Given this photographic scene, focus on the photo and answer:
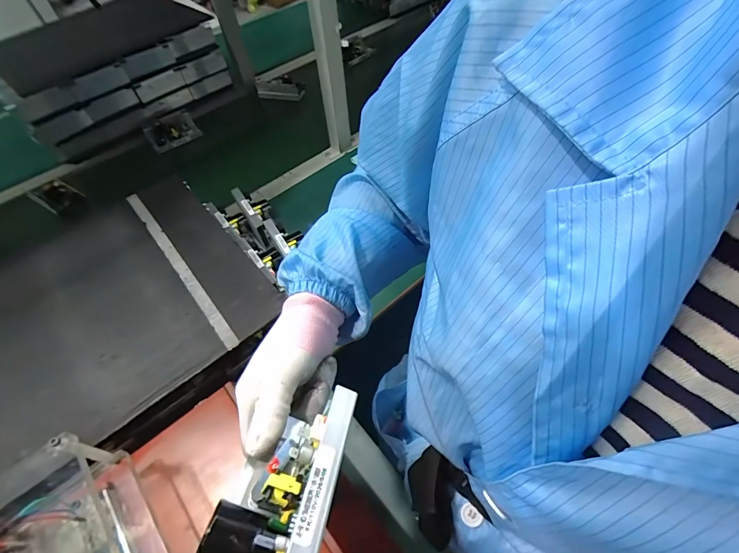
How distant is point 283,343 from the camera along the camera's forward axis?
0.301 m

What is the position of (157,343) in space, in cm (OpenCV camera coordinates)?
(-29.3, 9.3, 51.0)

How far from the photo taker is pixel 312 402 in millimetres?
295

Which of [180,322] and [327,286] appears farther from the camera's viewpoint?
[180,322]

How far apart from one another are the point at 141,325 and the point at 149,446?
19.4cm

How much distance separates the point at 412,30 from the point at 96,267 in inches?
47.91

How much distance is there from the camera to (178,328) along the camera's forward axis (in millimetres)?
522

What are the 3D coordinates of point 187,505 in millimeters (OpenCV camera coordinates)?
(-185, 232, 374)

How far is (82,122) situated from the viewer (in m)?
0.909

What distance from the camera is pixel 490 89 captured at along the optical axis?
18.2 cm

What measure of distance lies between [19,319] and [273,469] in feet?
1.824

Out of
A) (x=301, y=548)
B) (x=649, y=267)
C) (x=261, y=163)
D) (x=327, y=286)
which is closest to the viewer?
(x=649, y=267)

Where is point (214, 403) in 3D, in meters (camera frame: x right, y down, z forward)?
(-0.182, 0.150, 0.433)

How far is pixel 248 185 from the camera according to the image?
1.200 meters

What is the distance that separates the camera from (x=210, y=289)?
1.799ft

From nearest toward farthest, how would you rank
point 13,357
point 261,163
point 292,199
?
point 13,357 → point 292,199 → point 261,163

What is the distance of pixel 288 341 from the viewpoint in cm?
29.9

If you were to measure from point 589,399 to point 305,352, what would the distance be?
19.3 centimetres

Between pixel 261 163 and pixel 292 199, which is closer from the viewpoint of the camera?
pixel 292 199

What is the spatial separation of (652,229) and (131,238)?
704 millimetres

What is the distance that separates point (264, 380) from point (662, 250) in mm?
257

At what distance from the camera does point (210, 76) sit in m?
1.031

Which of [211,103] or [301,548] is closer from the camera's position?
[301,548]
